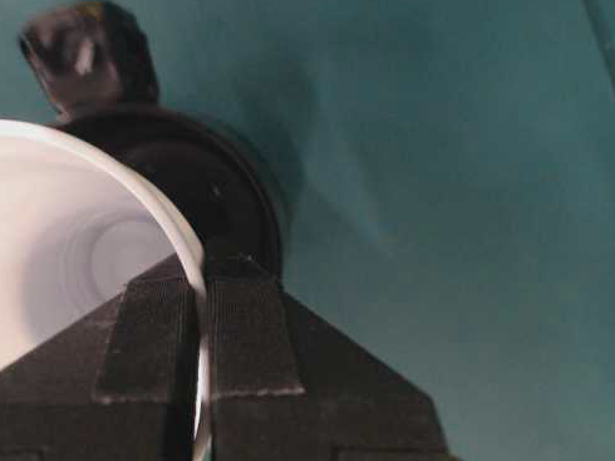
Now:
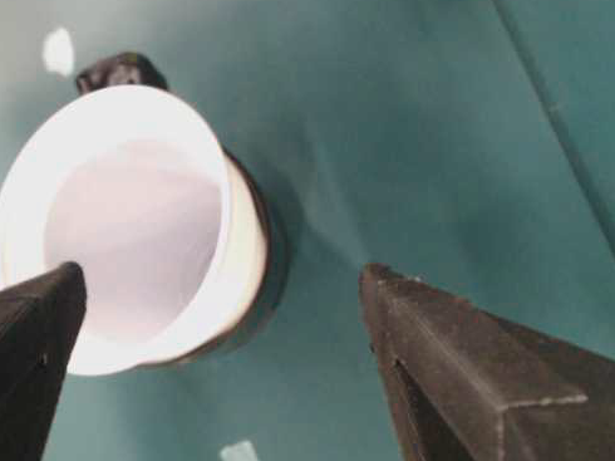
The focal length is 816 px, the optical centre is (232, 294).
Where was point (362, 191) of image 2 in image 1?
[373, 144]
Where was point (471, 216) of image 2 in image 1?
[502, 178]
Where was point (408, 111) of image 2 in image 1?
[434, 44]
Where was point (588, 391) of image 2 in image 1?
on the gripper
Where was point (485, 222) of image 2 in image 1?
[517, 186]
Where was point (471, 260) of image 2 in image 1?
[498, 230]
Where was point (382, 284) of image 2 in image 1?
on the gripper
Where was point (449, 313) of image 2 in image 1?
on the gripper
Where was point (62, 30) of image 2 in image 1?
out of view
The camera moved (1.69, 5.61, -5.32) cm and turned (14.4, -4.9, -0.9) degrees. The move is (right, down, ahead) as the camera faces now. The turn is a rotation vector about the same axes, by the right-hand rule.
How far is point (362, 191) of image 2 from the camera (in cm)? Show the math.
Match in image 1: (373, 144)
Lens distortion: small
Without the rotation = (373, 144) rotated by (-14.4, 4.9, 0.9) degrees = (445, 353)
Parallax in y = 353 - 191 = 162 px
Pixels from centre = 353 - 294 = 59 px
Depth = (focal length * move down - pixels from centre * move ahead) / parallax = (816 * 5.61 - 59 * (-5.32)) / 162 = (4577.76 - (-313.88)) / 162 = 4891.64 / 162 = 30.2 cm
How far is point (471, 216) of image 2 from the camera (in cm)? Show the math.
Match in image 1: (502, 178)
Lens distortion: small
Without the rotation = (502, 178) rotated by (-14.4, 4.9, 0.9) degrees = (581, 389)
Parallax in y = 389 - 216 = 173 px
Pixels from centre = 389 - 294 = 95 px
Depth = (focal length * move down - pixels from centre * move ahead) / parallax = (816 * 5.61 - 95 * (-5.32)) / 173 = (4577.76 - (-505.4)) / 173 = 5083.16 / 173 = 29.4 cm
